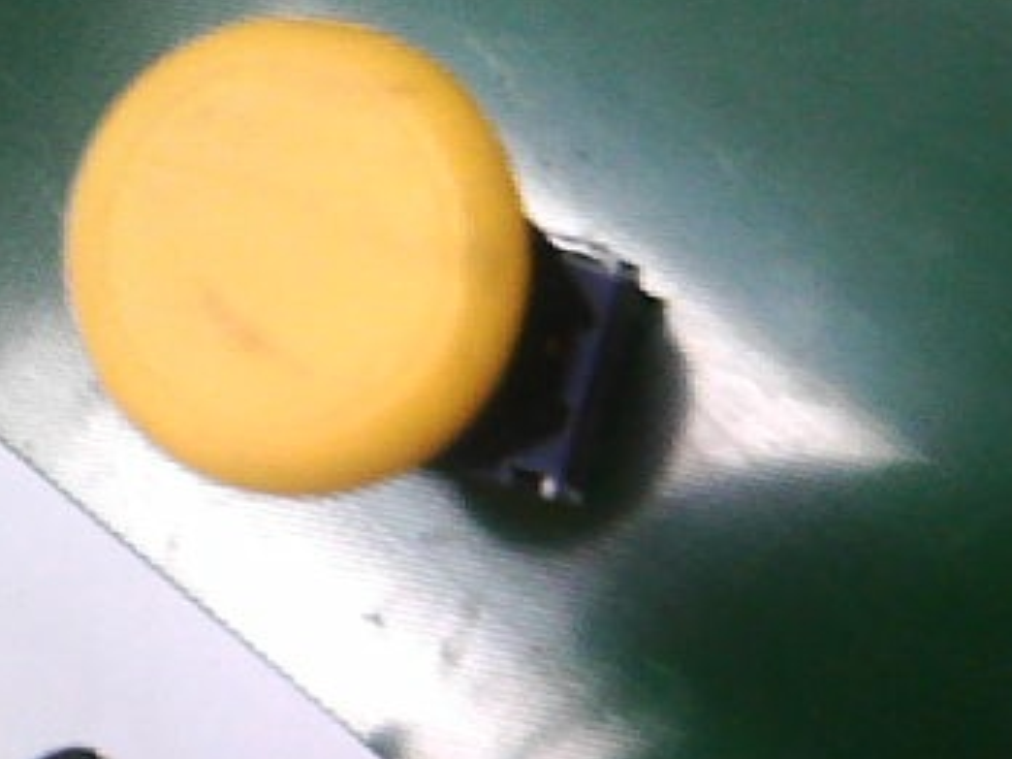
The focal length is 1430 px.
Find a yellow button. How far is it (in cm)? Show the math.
Position in the image: (298, 237)
Opposite edges: (296, 21), (296, 492)
Size in pixels = 492 - 21 = 471 px
Actual size ≈ 3.6 cm
Distance from the camera = focal length * actual size / size in pixels = 1430 * 3.6 / 471 = 10.9 cm
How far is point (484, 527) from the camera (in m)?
0.185
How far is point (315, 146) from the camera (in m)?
0.108
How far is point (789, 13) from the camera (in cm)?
18.2
